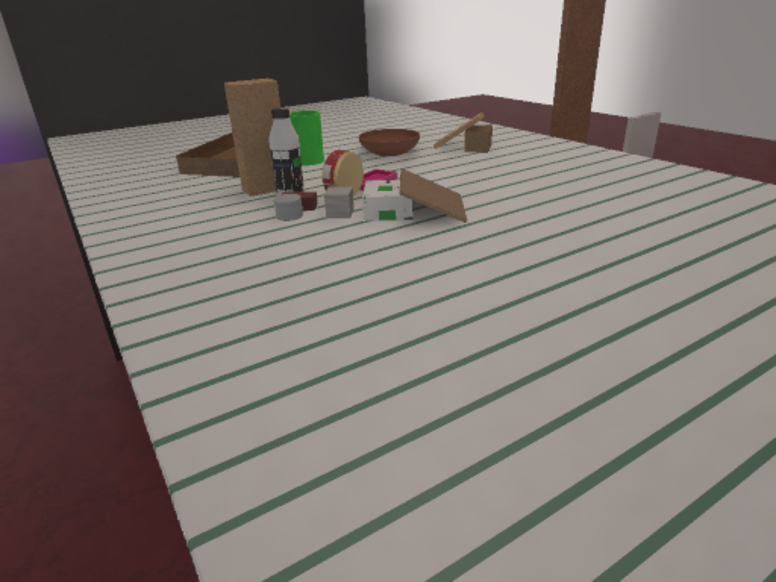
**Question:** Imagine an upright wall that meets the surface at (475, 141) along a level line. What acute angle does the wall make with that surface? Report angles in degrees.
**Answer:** Approx. 0°.

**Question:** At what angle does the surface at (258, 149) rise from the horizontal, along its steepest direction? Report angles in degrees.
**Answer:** Approx. 90°.

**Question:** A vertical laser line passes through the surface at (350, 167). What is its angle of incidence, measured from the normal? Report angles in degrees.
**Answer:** Approx. 90°.

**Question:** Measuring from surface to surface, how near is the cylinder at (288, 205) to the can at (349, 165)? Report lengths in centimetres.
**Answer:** Approx. 6.0cm.

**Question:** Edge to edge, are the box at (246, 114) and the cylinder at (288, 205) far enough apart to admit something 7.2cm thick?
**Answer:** Yes.

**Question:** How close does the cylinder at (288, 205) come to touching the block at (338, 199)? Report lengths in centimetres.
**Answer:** Approx. 4.2cm.

